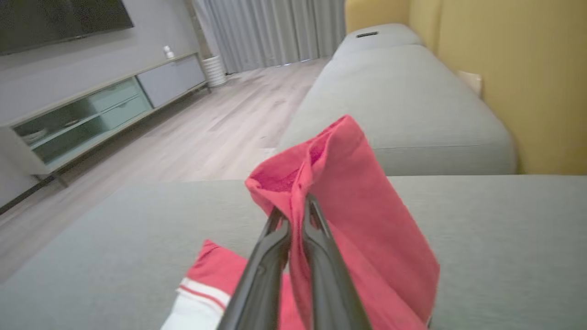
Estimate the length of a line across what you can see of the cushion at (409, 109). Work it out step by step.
Physical size ~ 51.6 cm
Edges: (296, 111), (489, 109)
Size in the image = sqrt((489 - 296)**2 + (111 - 109)**2) = 193 px
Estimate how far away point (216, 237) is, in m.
0.324
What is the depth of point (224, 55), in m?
3.742
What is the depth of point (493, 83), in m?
0.593
